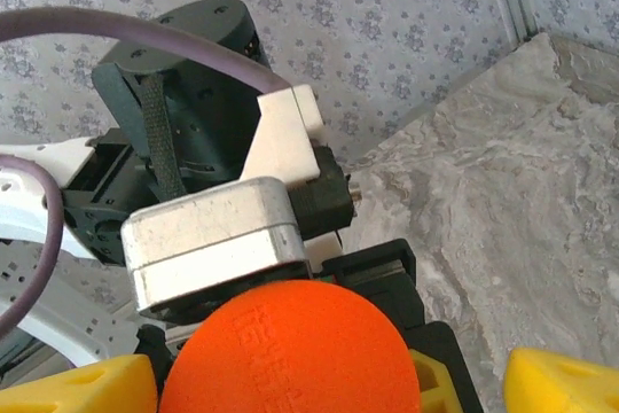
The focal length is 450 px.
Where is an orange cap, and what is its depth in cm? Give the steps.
Location: (289, 387)
Edges: (167, 379), (416, 379)
Apparent size = 416 − 167 = 249 px
Actual size ≈ 4.7 cm
Distance from the camera = focal length × actual size / apparent size = 450 × 4.7 / 249 = 8.5 cm
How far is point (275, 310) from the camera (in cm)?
9.0
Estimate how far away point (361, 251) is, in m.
0.17
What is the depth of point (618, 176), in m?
0.51
